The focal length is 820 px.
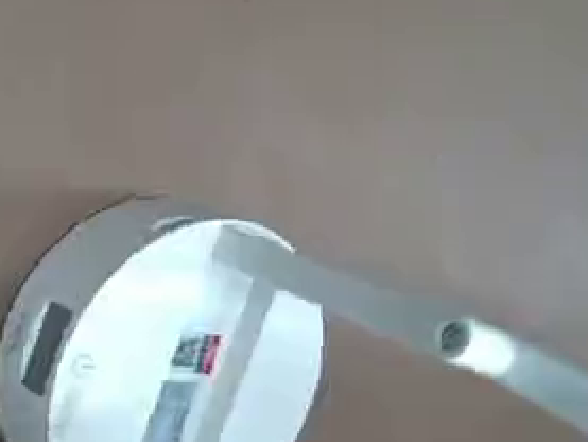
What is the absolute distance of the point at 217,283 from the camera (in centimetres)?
27.4

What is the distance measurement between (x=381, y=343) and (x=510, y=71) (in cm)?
14.5

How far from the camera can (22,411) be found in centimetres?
24.2

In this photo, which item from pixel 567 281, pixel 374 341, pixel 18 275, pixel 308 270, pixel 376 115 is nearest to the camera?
pixel 308 270

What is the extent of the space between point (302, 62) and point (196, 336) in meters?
0.115

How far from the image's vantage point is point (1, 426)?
260 millimetres

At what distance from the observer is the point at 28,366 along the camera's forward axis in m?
0.240

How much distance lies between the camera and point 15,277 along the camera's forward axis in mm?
255

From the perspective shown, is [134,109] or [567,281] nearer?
[134,109]

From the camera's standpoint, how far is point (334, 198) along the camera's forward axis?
1.159 feet

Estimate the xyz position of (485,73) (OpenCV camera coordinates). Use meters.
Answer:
(0.087, -0.067, 0.409)

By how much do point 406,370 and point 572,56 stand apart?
0.604 ft

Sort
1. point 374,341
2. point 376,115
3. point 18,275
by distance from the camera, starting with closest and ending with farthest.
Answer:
point 18,275, point 376,115, point 374,341

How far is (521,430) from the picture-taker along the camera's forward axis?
0.524 m

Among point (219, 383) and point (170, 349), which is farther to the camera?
point (219, 383)

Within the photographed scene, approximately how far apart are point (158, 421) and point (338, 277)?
0.297 ft

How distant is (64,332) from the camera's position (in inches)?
9.17

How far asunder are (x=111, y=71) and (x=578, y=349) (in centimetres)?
39.4

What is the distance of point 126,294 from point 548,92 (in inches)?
11.33

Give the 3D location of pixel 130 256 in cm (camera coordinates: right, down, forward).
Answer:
(-4.9, 1.0, 24.1)

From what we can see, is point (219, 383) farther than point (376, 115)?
No

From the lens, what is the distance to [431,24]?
373 mm

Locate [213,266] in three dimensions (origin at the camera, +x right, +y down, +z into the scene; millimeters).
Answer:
(-26, 15, 266)
